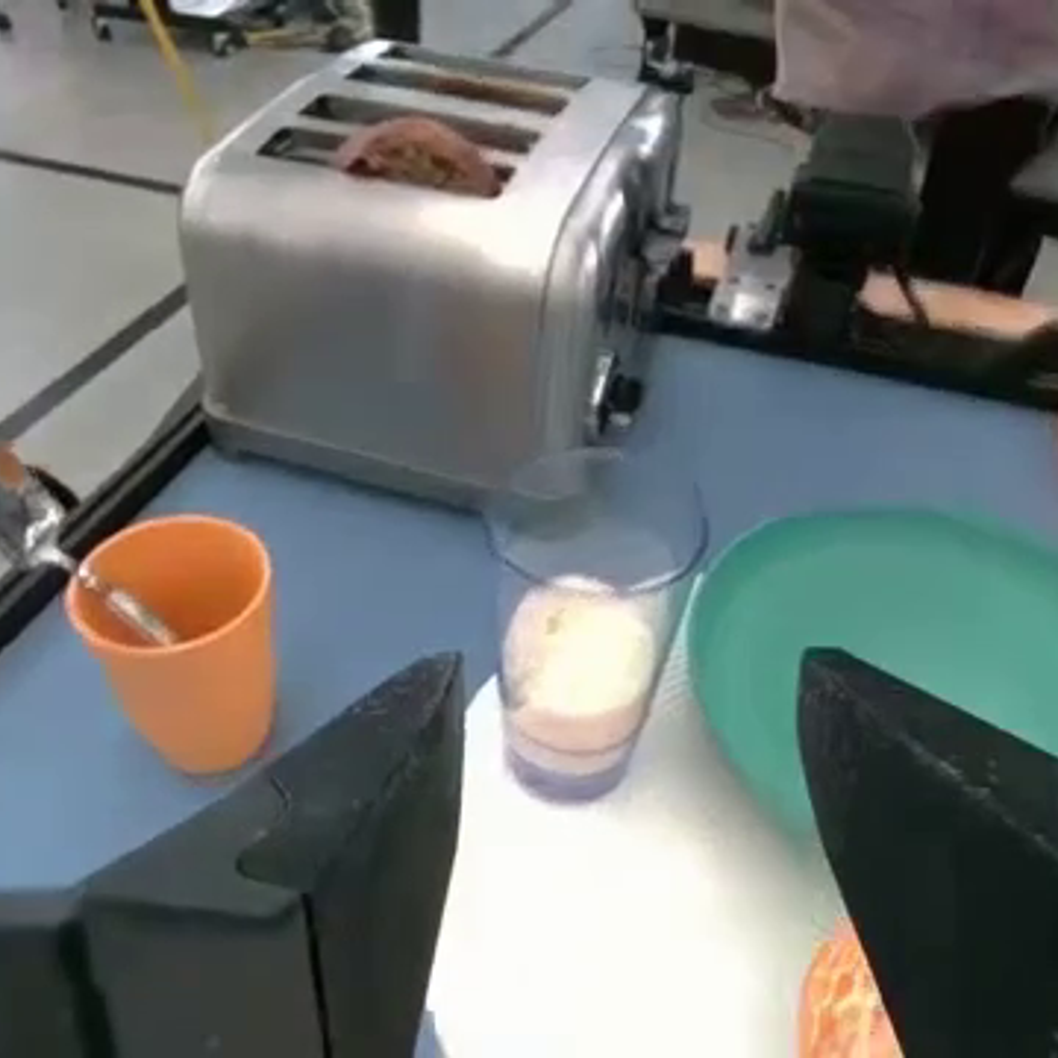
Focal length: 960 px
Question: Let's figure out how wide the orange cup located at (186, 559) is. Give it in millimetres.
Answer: 69

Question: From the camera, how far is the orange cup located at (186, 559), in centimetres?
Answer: 42.1

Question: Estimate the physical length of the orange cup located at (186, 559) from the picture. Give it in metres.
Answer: 0.113

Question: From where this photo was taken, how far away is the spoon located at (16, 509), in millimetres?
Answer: 356

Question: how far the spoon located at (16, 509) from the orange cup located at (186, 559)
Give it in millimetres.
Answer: 80

